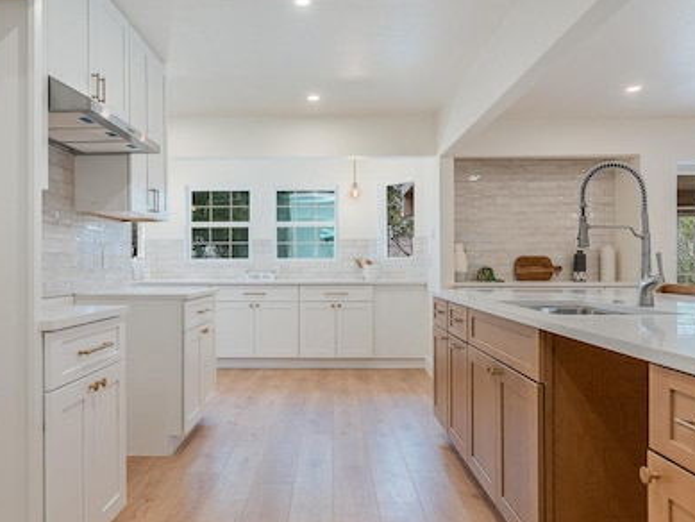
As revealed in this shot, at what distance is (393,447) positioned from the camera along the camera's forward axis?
3402mm

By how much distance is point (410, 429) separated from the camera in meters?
3.81

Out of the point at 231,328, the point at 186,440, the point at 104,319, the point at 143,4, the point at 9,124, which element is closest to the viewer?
the point at 9,124

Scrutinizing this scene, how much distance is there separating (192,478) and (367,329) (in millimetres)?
3457

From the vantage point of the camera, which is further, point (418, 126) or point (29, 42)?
point (418, 126)

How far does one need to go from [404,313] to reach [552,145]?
2162mm

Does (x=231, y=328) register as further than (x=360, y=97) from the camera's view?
Yes

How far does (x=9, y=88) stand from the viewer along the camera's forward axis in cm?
162

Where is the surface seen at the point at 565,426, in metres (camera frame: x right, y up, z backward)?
(0.66, -0.51, -1.80)

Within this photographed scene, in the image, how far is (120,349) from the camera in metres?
2.16

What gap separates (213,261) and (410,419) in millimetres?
3554

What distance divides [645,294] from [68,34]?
8.19 ft

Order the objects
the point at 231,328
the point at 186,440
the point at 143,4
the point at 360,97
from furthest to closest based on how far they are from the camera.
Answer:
the point at 231,328
the point at 360,97
the point at 186,440
the point at 143,4

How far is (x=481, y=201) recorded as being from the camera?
5.93 meters

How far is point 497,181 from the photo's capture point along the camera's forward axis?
19.5ft

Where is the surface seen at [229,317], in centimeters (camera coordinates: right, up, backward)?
(-125, -60, -614)

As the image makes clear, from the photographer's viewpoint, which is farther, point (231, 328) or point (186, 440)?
point (231, 328)

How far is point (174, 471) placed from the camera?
2.96 m

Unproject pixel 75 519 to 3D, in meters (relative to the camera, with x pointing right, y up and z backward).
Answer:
(-0.86, -0.82, -1.78)

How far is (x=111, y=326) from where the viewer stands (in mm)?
2091

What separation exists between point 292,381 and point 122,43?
3370mm

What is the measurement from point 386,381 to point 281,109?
8.93 ft

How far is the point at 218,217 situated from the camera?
22.6 feet
